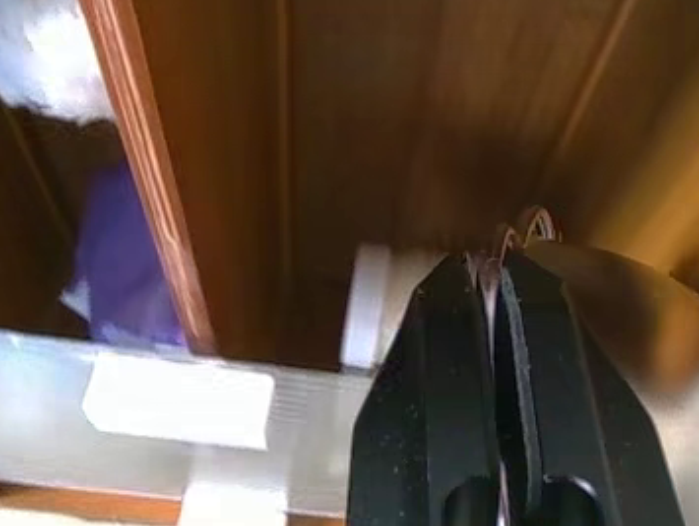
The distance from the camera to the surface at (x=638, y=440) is 7.3 centimetres.
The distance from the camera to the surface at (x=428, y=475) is 7.1 centimetres.
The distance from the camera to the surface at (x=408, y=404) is 7.9 centimetres.
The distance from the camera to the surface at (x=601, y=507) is 6.8 centimetres.
